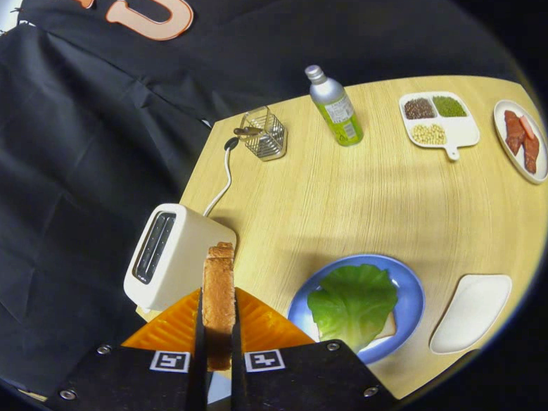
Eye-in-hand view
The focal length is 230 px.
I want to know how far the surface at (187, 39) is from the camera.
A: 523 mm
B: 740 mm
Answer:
A
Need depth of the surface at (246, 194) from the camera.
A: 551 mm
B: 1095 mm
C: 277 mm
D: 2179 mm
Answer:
A
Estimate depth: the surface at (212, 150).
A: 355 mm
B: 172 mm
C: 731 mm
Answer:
C
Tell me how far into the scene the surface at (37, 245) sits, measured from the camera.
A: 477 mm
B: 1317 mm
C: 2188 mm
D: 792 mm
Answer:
A
